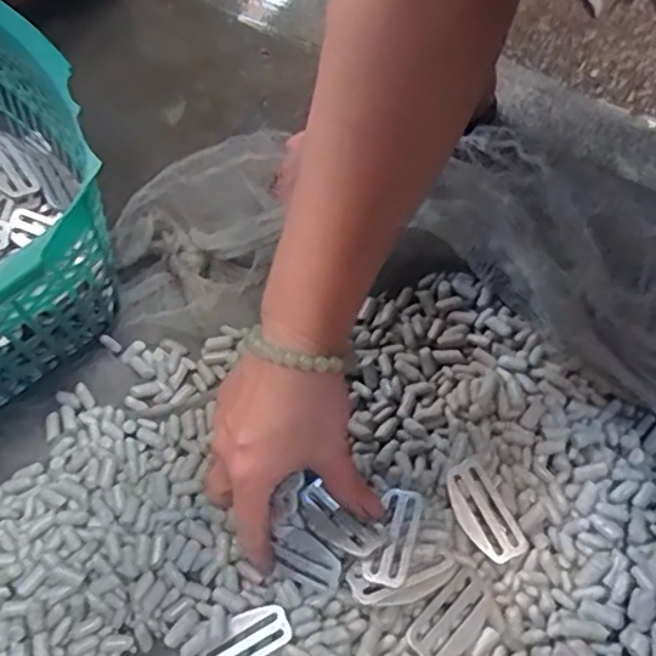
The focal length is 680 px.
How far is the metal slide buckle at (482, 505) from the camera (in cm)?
40.5
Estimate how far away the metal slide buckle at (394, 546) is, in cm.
38.3
